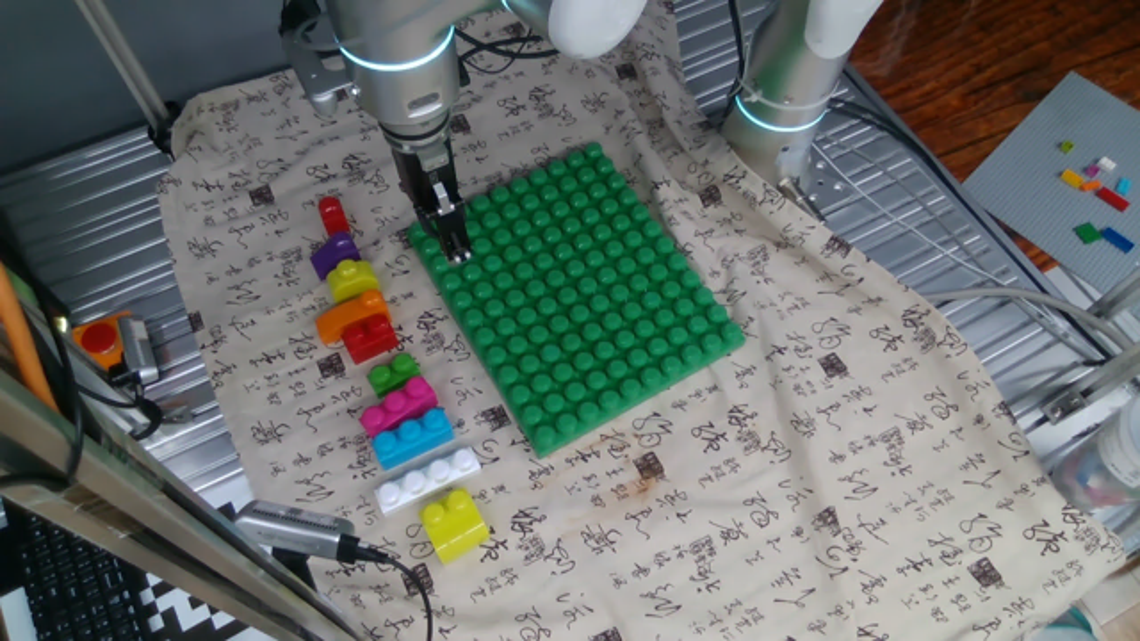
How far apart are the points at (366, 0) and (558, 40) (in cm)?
14.7
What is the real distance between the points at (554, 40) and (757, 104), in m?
0.492
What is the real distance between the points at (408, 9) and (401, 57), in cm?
4.7
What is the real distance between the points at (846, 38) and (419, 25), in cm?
54.1
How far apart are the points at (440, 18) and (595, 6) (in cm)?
13.6
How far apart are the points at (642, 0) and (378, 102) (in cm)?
24.3
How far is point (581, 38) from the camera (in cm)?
63.1
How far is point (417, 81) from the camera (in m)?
0.698
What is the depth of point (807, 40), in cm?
94.1
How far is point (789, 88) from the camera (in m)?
1.012
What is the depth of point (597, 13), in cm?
61.8
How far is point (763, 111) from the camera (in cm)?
106.0
